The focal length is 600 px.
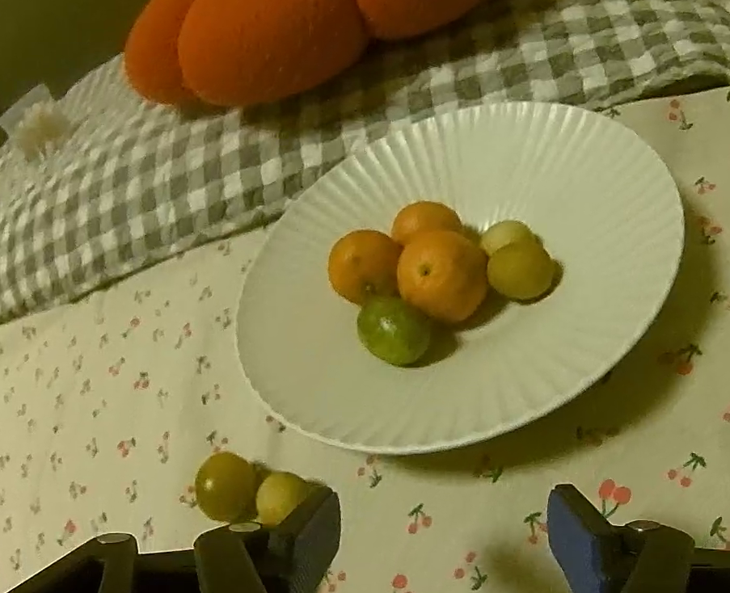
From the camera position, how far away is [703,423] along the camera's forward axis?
0.195 m

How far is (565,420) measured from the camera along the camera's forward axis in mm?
224

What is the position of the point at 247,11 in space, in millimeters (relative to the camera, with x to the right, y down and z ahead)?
(-77, -178, 344)

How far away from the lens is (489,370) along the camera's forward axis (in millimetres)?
237

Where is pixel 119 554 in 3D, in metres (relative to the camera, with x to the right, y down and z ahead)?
(-0.039, 0.038, 0.081)

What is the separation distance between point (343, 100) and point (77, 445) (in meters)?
0.288

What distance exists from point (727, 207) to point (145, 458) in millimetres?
338

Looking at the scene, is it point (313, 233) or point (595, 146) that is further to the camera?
point (313, 233)

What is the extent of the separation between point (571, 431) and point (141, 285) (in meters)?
0.344

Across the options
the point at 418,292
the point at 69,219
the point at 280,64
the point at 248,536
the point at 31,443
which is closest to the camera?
the point at 248,536

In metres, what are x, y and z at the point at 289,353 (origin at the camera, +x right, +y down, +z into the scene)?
(-0.035, 0.026, 0.276)

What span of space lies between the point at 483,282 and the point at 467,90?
0.154 metres

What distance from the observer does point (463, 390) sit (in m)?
0.231

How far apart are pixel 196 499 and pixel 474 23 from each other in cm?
34.0

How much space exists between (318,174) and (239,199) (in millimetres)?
60

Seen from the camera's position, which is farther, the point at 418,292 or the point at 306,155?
the point at 306,155

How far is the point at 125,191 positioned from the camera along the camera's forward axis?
1.475 feet

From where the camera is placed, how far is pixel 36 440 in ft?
1.272

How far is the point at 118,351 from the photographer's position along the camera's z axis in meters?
0.405

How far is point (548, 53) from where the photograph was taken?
0.343 m

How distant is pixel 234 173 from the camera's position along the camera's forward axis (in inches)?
16.12

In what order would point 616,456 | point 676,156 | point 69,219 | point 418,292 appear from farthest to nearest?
point 69,219
point 676,156
point 418,292
point 616,456

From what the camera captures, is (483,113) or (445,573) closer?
(445,573)
